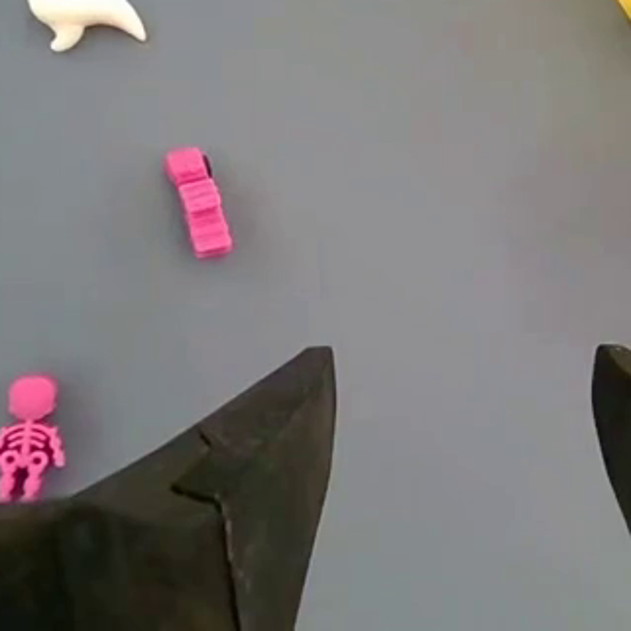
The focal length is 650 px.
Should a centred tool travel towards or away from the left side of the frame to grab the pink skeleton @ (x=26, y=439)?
towards
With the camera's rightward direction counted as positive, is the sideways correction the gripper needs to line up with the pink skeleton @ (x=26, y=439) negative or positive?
negative
